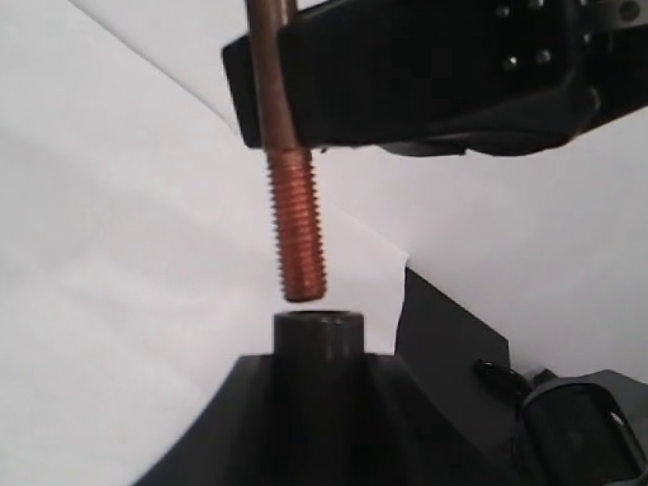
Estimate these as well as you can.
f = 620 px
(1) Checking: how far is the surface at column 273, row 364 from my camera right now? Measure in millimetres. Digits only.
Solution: 110
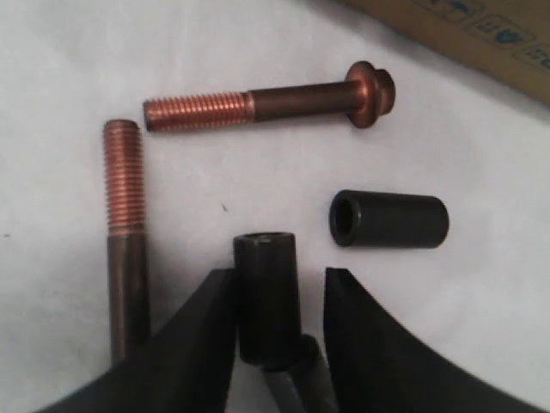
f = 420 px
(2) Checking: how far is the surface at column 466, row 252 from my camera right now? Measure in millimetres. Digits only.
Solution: 168
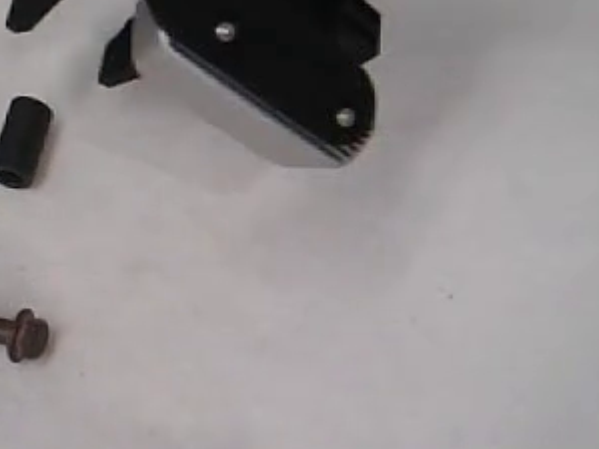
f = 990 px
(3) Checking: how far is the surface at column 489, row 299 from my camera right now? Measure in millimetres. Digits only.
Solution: 394
